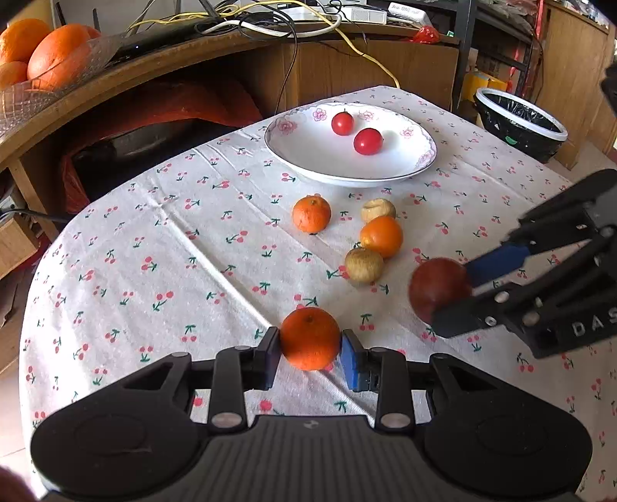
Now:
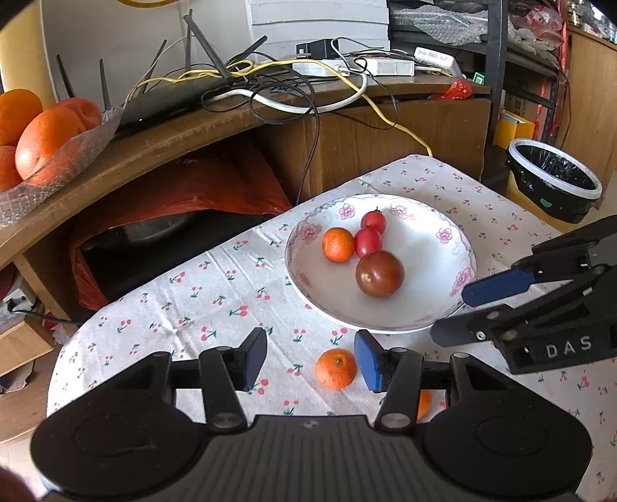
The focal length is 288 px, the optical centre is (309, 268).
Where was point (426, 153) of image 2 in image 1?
[394, 85]
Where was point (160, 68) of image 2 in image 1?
[151, 14]
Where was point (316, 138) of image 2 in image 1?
[293, 62]
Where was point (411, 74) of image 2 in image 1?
[383, 23]
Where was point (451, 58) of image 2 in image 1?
[423, 12]
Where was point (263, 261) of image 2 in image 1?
[244, 150]
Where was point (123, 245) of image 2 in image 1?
[111, 158]
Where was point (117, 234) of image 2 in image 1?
[106, 147]
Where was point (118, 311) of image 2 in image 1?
[106, 201]
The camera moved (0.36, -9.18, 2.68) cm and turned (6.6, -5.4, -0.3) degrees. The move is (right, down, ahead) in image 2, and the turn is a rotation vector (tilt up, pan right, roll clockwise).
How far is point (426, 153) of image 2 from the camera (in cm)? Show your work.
Same point in image 1: (394, 85)
Lens distortion: too large to triangulate
Depth by eye ≈ 44.7 cm
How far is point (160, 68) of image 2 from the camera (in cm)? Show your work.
Same point in image 1: (151, 14)
Lens distortion: too large to triangulate
Depth by eye ≈ 42.7 cm
